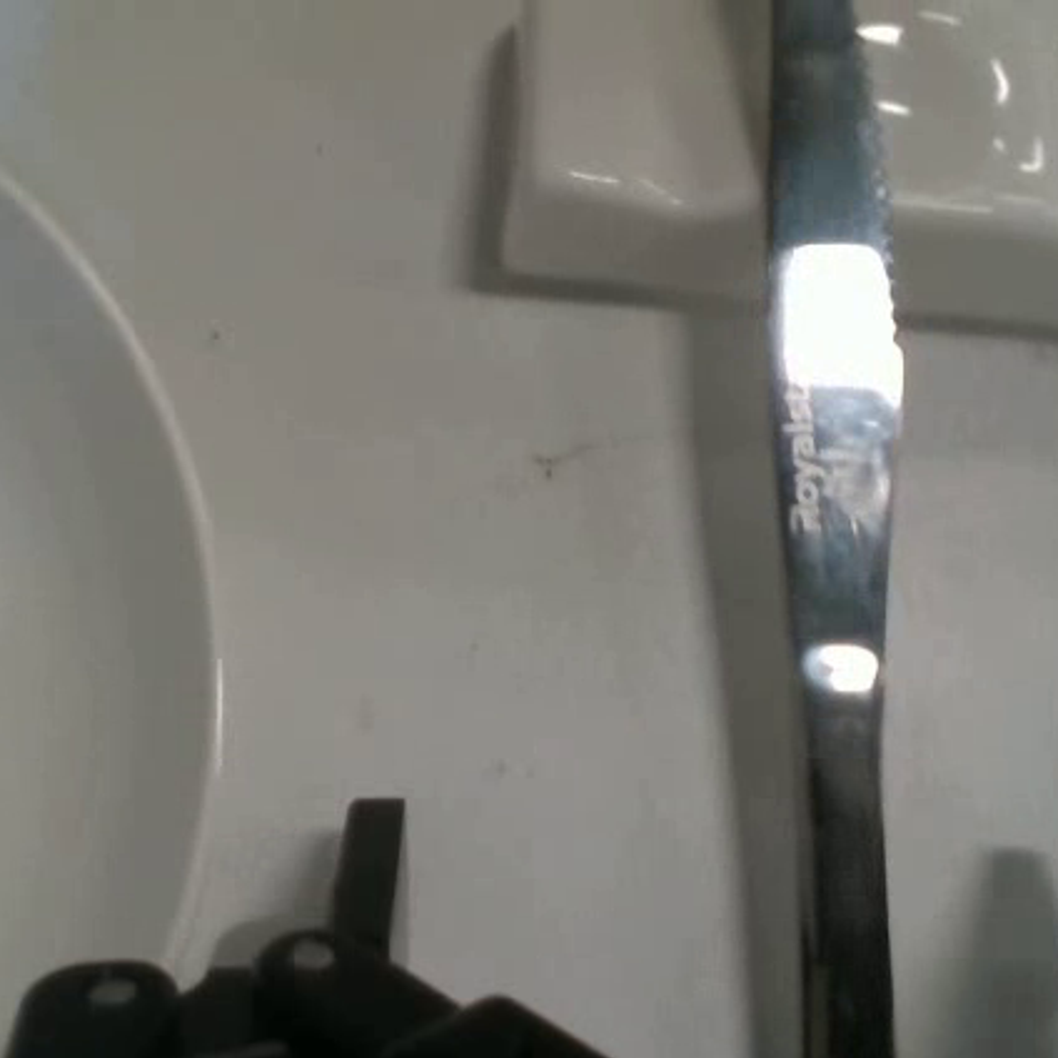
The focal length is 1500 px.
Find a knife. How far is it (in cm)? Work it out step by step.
Location: (837, 500)
Opposite edges: (785, 543), (890, 541)
Size in the image = sqrt((890 - 785)**2 + (543 - 541)**2) = 105 px
Actual size ~ 1.3 cm
Distance = focal length * actual size / size in the image = 1500 * 1.3 / 105 = 18.6 cm
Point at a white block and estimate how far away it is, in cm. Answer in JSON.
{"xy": [1004, 188], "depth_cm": 20.6}
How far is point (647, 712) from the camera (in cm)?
20.2
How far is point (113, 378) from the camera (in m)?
0.183
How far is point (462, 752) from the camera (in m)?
0.199
